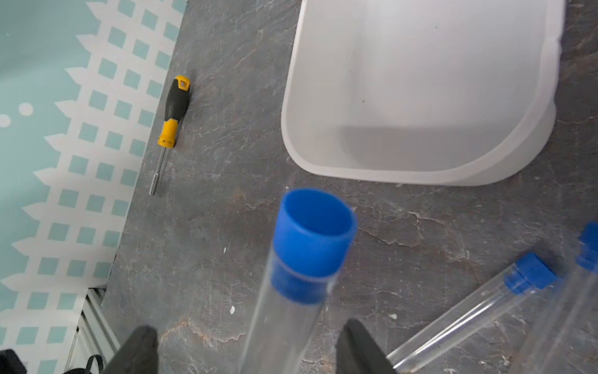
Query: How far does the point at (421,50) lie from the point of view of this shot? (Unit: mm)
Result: Roughly 279 mm.
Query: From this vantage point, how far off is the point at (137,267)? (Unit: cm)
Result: I'd estimate 52.8 cm.
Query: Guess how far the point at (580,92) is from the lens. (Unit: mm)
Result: The depth is 216 mm.
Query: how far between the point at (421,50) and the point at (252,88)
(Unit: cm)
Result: Approximately 20.6 cm.
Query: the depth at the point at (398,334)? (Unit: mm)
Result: 255 mm from the camera.
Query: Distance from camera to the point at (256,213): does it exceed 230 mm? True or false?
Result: True.
